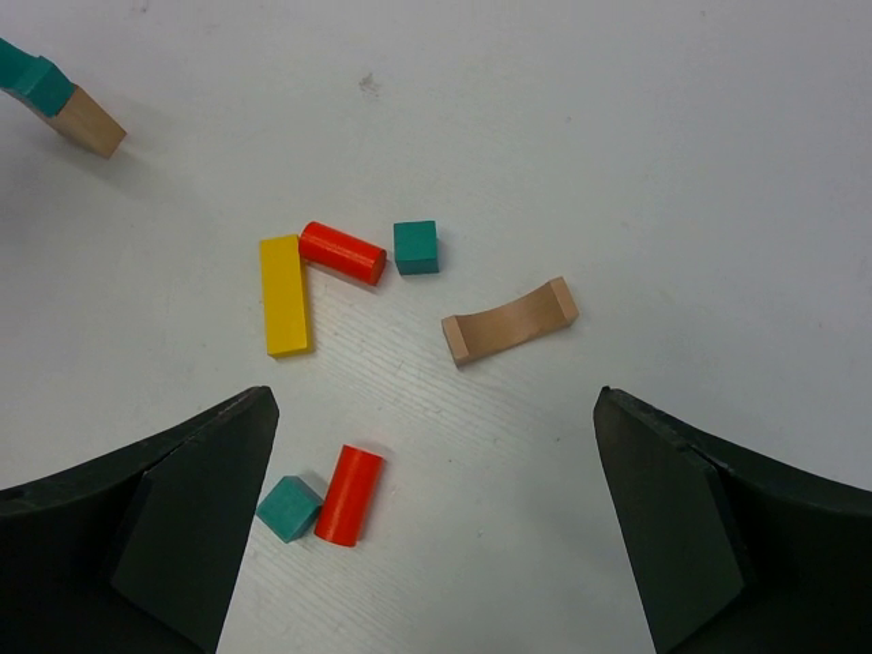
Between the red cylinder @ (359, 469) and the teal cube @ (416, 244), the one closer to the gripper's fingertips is the red cylinder.
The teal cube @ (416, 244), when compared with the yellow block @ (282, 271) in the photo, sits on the right.
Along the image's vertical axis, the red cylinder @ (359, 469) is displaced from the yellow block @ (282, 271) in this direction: down.
